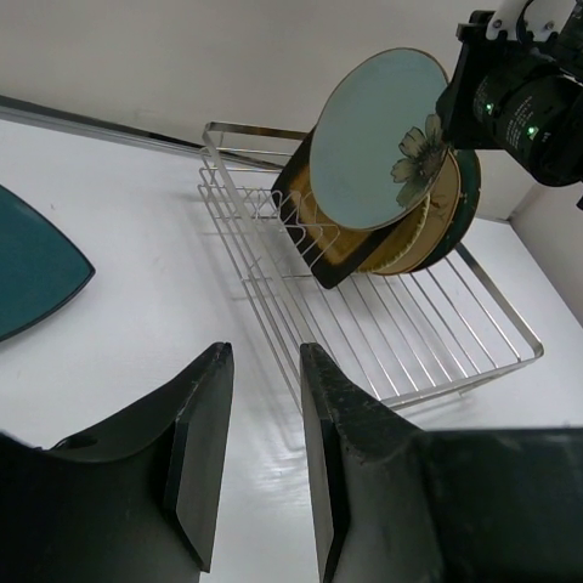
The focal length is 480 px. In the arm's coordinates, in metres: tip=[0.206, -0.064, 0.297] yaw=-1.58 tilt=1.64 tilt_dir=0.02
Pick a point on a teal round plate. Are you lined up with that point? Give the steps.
Teal round plate: at (378, 152)
Where the gripper would land if lowered straight down: (128, 573)
Offset right in the image ≈ 0.157 m
Offset up in the image ≈ 0.380 m
Image right, in the arm's axes = (cos(yaw), sin(yaw)) = (cos(-1.58), sin(-1.58)) = (-0.009, -1.000)
Image up, in the arm's axes = (-sin(yaw), cos(yaw)) = (1.000, -0.009)
Move = offset right × image right + offset up × image up = 0.157 × (-0.009, -1.000) + 0.380 × (1.000, -0.009) = (0.379, -0.160) m
New position = tip + move = (0.206, -0.064) + (0.379, -0.160) = (0.585, -0.224) m
Distance to move = √(0.379² + (-0.160)²) = 0.411 m
Lined up (within 0.02 m)? 0.411 ≥ 0.02, so no
